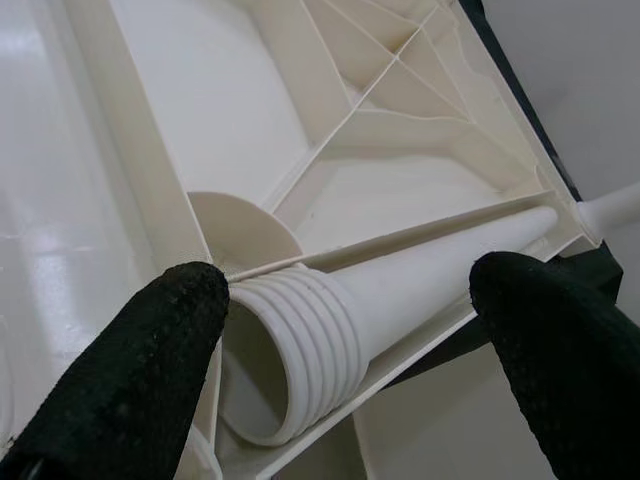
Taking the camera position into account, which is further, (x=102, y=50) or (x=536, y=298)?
(x=102, y=50)

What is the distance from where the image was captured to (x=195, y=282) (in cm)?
8.3

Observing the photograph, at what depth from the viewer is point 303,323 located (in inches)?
4.26

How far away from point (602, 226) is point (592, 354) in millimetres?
401

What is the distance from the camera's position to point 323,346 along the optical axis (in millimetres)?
108

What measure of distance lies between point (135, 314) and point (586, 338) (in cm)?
7.4

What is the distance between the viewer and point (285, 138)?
0.680 ft

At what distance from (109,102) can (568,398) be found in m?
0.15

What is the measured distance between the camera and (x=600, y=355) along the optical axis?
6.1 cm

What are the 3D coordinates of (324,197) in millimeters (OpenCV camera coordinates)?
(0, -21, 206)

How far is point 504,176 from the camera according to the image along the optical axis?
358mm

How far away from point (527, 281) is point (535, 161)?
355mm

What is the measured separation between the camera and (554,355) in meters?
0.07

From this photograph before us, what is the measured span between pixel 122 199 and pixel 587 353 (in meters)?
0.13

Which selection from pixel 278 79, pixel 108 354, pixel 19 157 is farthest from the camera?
pixel 278 79

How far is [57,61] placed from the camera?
139 mm

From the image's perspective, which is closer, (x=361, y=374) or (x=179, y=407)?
(x=179, y=407)

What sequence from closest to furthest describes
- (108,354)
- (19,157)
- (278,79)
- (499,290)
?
(108,354)
(499,290)
(19,157)
(278,79)

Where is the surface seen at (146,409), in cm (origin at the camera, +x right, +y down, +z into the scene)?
(-2.7, 2.6, 6.2)

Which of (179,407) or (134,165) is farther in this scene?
(134,165)

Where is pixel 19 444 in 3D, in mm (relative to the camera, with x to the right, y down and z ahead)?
(-39, 26, 52)

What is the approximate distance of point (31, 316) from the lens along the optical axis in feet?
0.34

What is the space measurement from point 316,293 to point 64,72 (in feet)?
0.38
